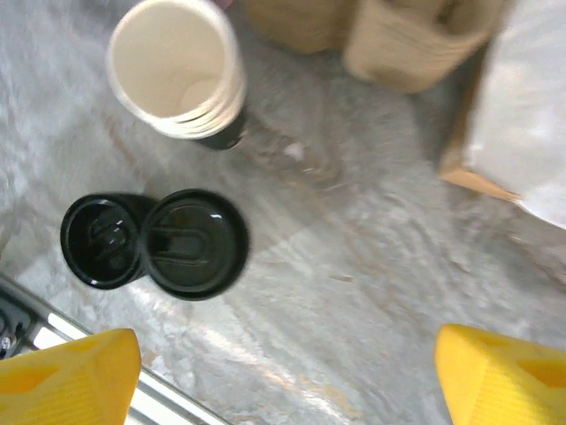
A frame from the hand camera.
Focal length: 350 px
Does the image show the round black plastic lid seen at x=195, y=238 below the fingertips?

No

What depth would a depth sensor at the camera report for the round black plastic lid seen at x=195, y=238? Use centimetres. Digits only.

26.1

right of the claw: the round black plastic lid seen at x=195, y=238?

No

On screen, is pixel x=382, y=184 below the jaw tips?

No

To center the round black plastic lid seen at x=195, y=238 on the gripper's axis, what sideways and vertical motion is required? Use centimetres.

left by 6.7, down by 5.7

